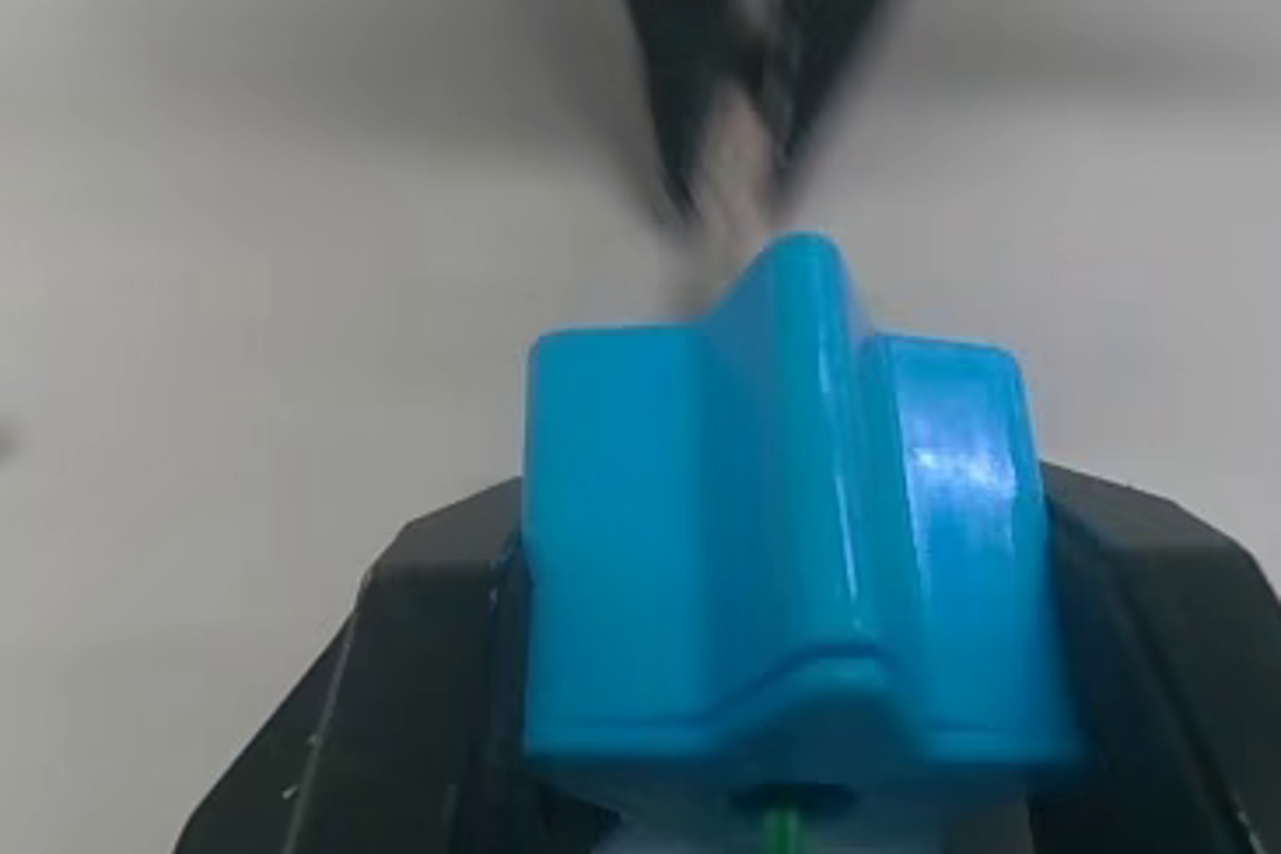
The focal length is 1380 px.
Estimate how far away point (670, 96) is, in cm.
11.2
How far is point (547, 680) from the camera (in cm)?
7.5
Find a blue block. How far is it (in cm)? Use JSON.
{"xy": [785, 516], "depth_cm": 7.2}
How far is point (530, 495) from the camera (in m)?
0.082
